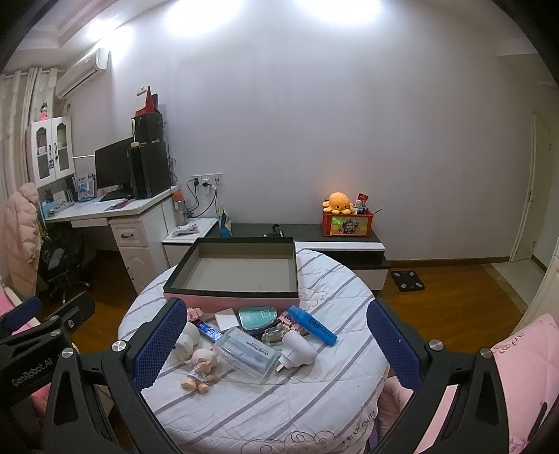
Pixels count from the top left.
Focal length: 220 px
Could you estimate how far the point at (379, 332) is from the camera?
about 8.9 centimeters
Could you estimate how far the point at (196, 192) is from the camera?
about 156.0 centimeters
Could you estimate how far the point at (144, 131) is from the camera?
about 110.7 centimeters
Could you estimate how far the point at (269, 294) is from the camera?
about 39.2 centimeters
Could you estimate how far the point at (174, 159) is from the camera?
about 145.9 centimeters
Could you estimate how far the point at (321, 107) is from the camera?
about 123.9 centimeters
